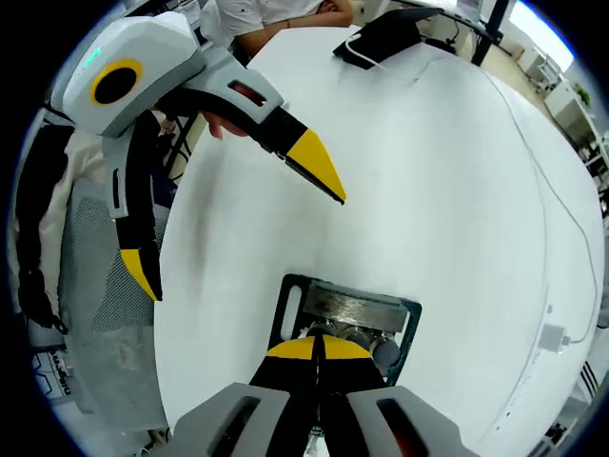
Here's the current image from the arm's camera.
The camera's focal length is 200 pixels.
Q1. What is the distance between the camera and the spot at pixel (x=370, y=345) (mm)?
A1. 124 millimetres, roughly.

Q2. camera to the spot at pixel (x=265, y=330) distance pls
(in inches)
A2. 7.3 inches or so.

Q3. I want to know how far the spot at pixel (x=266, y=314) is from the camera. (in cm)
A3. The spot at pixel (x=266, y=314) sits about 18.9 centimetres away.

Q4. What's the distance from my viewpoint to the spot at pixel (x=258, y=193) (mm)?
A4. Approximately 207 millimetres.

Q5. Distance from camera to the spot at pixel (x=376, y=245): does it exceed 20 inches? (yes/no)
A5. no

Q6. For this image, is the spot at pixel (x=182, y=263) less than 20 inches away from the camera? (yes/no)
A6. yes

